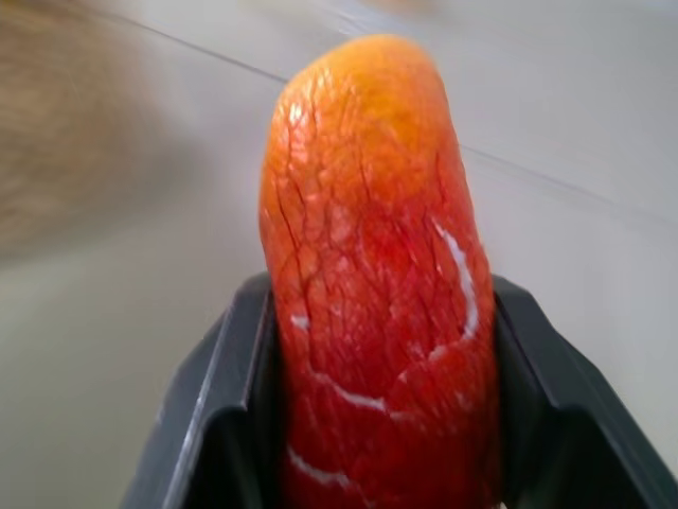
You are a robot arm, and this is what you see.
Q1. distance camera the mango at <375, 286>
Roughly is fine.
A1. That's 6 centimetres.

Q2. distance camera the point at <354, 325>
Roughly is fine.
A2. That's 6 centimetres.

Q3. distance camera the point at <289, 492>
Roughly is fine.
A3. That's 6 centimetres.

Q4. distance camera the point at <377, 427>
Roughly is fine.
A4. That's 6 centimetres.

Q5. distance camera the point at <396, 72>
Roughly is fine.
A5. That's 8 centimetres.

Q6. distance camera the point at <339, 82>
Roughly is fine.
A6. That's 7 centimetres.

